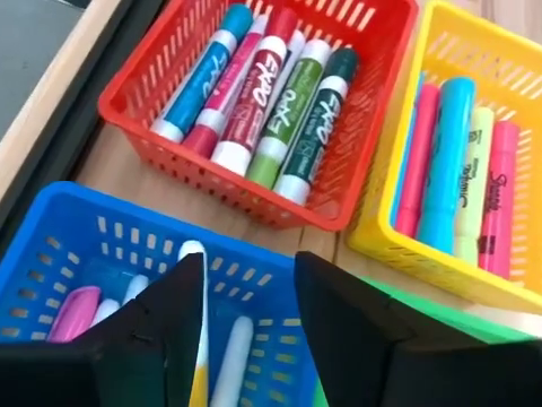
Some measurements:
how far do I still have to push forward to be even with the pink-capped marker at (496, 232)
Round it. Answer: 4 in from the fingertips.
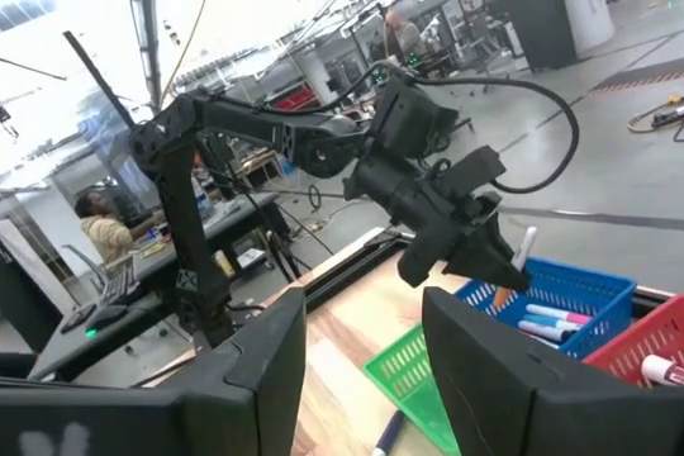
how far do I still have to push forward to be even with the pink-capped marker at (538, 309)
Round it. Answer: 12 in from the fingertips.
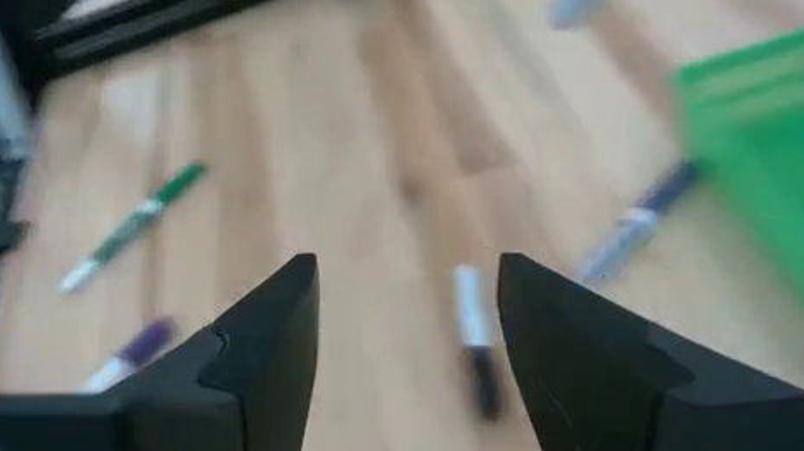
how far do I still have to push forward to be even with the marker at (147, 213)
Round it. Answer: 11 in from the fingertips.
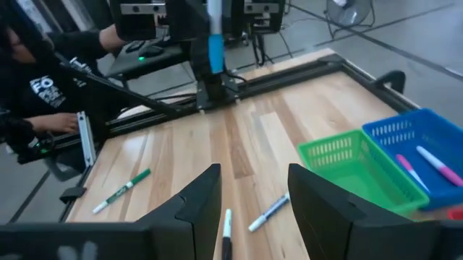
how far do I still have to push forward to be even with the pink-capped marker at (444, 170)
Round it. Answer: 8 in from the fingertips.
